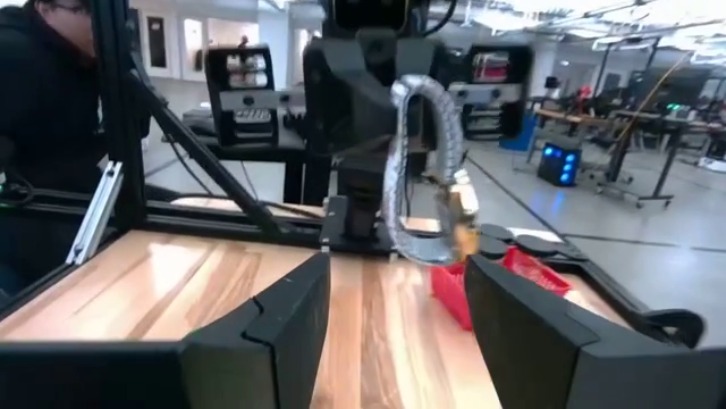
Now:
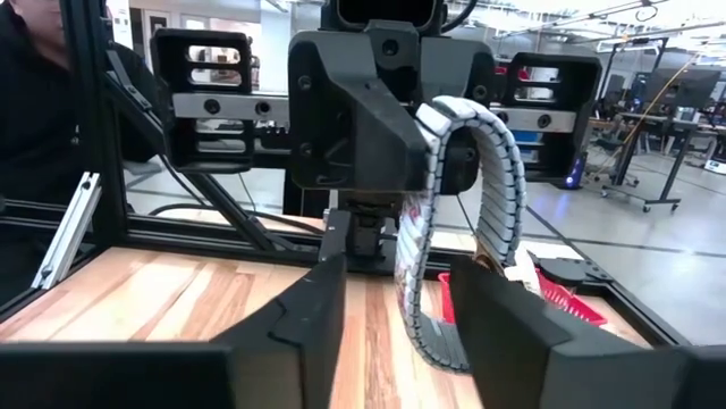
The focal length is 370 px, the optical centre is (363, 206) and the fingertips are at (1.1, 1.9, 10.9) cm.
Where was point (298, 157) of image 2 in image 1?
[314, 131]
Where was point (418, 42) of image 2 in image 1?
[395, 43]
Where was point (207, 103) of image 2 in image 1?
[244, 98]
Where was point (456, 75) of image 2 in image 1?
[422, 64]
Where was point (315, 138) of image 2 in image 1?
[325, 116]
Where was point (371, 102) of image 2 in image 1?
[362, 87]
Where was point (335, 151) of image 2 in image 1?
[339, 126]
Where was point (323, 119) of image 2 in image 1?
[329, 104]
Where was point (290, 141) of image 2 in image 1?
[307, 121]
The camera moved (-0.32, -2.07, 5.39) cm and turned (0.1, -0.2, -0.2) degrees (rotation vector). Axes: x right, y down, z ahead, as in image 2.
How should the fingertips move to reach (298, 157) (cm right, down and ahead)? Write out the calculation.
In image 1: (314, 131)
Lens distortion: small
Without the rotation = (314, 131) rotated by (-0.1, 0.2, 0.2) degrees = (316, 132)
Disparity in y = 132 - 157 = -25 px
Pixels from centre = 132 - 206 = -74 px
Depth = (focal length * move down - pixels from centre * move ahead) / disparity = (370 * (-2.07) - (-74) * 5.39) / (-25) = (-765.9 - (-398.86)) / (-25) = -367.04 / (-25) = 14.7 cm
Right of the camera = (x - centre x) * depth / focal length = (298 - 363) * 14.7 / 370 = -2.6 cm
Down from the camera = (y - centre y) * depth / focal length = (157 - 206) * 14.7 / 370 = -1.9 cm
From the fingertips = (right, down, depth) - fingertips = (-2.6, -1.9, 14.7) - (1.1, 1.9, 10.9) = (-3.7, -3.8, 3.8) cm
Would the fingertips close on that exact spot? no
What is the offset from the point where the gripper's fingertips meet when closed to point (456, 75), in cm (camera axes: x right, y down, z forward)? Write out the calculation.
In image 1: (422, 64)
Lens distortion: small
Without the rotation = (422, 64) rotated by (-0.1, 0.2, 0.2) degrees = (424, 65)
Disparity in x = 424 - 456 = -32 px
Pixels from centre = 424 - 363 = 61 px
Depth = (focal length * move right - pixels from centre * move ahead) / disparity = (370 * (-0.32) - 61 * 5.39) / (-32) = (-118.4 - 328.79) / (-32) = -447.19 / (-32) = 14.0 cm
Right of the camera = (x - centre x) * depth / focal length = (456 - 363) * 14.0 / 370 = 3.5 cm
Down from the camera = (y - centre y) * depth / focal length = (75 - 206) * 14.0 / 370 = -5.0 cm
From the fingertips = (right, down, depth) - fingertips = (3.5, -5.0, 14.0) - (1.1, 1.9, 10.9) = (2.4, -6.9, 3.1) cm
Would the fingertips close on that exact spot? no
